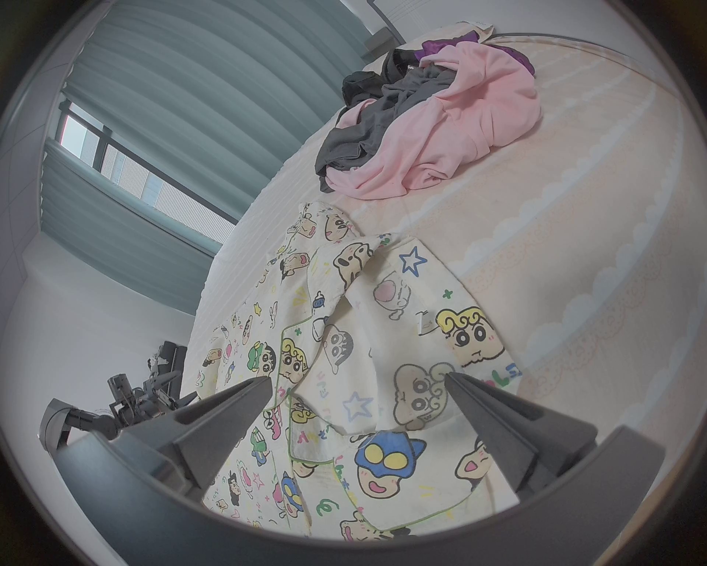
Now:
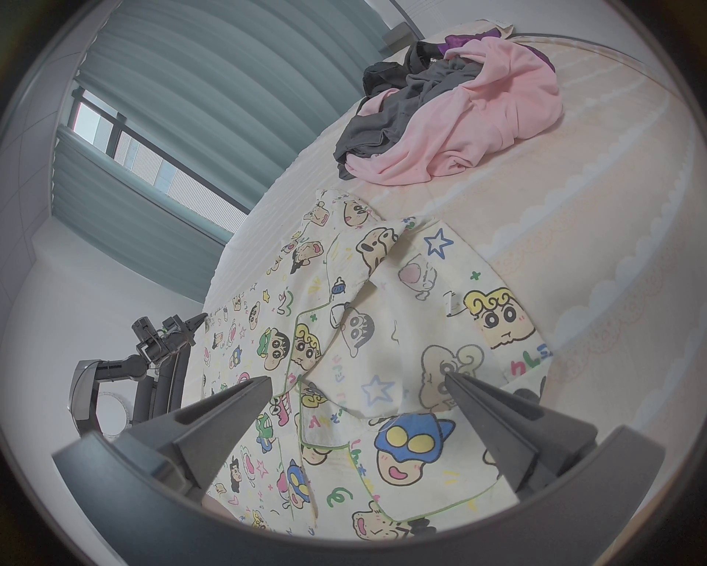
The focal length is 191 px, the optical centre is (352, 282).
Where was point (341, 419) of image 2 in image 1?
[328, 435]
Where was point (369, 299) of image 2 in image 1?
[347, 316]
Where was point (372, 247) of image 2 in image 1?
[348, 261]
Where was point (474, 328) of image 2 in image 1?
[445, 346]
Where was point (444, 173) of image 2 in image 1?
[419, 186]
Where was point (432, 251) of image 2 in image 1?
[406, 268]
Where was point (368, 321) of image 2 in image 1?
[347, 338]
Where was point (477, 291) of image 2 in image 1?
[449, 309]
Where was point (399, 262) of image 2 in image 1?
[375, 278]
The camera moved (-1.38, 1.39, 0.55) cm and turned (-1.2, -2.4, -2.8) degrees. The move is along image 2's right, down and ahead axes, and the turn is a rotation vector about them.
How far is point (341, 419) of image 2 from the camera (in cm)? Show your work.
Match in image 1: (328, 435)
Lens distortion: too large to triangulate
Depth ≈ 13.5 cm
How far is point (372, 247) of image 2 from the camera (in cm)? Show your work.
Match in image 1: (348, 261)
Lens distortion: small
Without the rotation = (348, 261) rotated by (1.2, 2.4, 2.8) degrees = (357, 257)
Disparity in x = 357 - 372 = -15 px
Pixels from centre = 357 - 352 = 5 px
Depth = (focal length × move right - pixels from centre × move ahead) / disparity = (191 × (-1.38) - 5 × 0.55) / (-15) = (-263.58 - 2.75) / (-15) = -266.33 / (-15) = 17.8 cm
